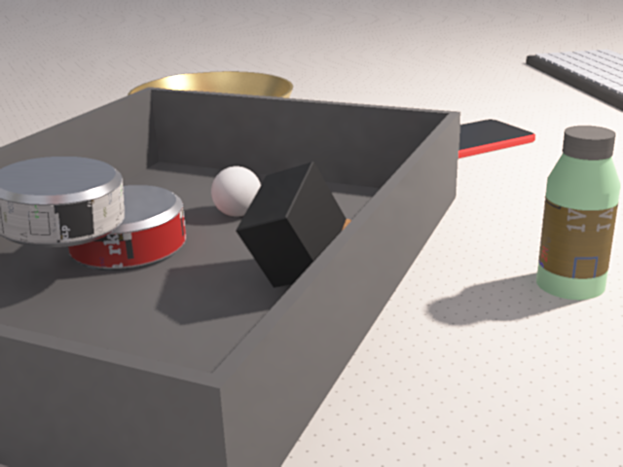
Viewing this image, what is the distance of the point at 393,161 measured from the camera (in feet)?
2.124

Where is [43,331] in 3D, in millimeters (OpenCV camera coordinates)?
(-163, 59, 460)

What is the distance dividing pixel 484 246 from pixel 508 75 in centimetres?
56.3

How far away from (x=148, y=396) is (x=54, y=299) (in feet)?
0.738

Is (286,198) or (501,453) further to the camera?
(286,198)

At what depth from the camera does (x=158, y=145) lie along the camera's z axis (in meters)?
0.738

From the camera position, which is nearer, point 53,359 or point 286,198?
point 53,359

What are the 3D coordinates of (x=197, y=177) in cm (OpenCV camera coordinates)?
(-10.6, -5.2, 70.1)

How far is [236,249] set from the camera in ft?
1.829

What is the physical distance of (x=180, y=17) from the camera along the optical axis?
1619mm

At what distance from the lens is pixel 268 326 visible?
1.051 ft

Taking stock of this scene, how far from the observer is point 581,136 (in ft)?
1.481

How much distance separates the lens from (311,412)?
37.8cm

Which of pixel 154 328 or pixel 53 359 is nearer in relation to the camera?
pixel 53 359

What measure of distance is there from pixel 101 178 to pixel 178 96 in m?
0.228

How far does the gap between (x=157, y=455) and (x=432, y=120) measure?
394 millimetres

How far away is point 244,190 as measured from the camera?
592mm
